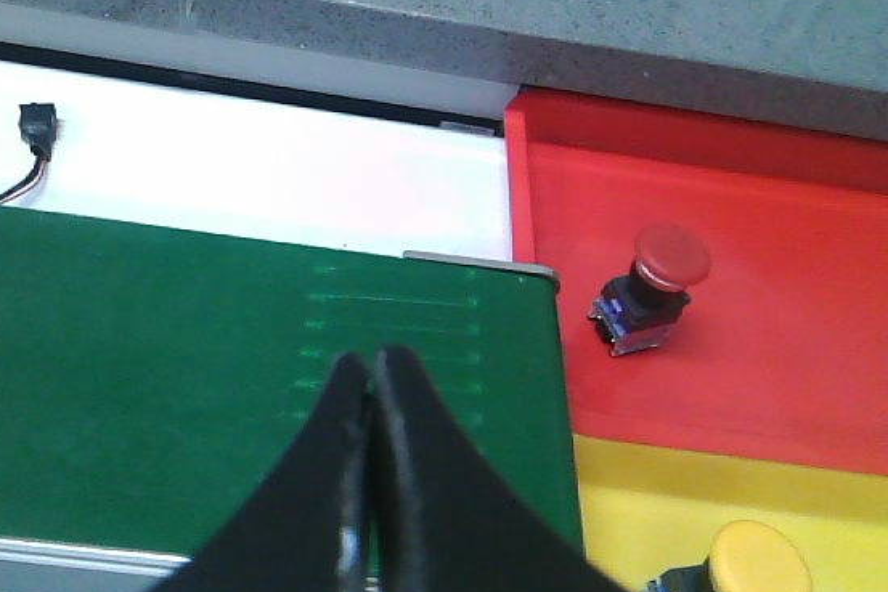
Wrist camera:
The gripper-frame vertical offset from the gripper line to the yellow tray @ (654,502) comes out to 0.205 metres down.
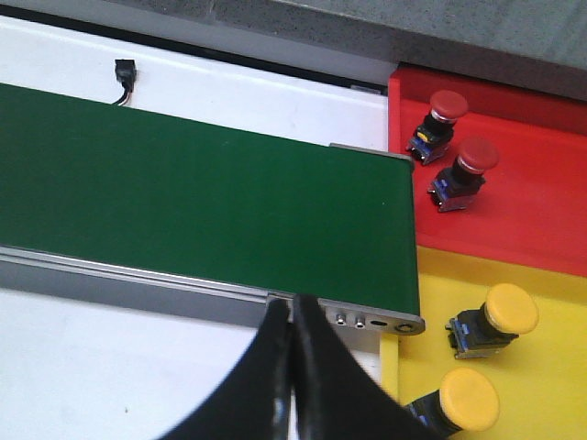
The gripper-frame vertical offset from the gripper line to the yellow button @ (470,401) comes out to 0.136 metres down.
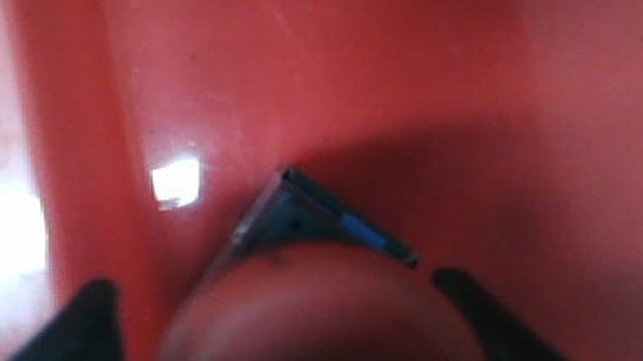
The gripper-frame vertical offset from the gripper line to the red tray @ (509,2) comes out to 0.033 metres up.
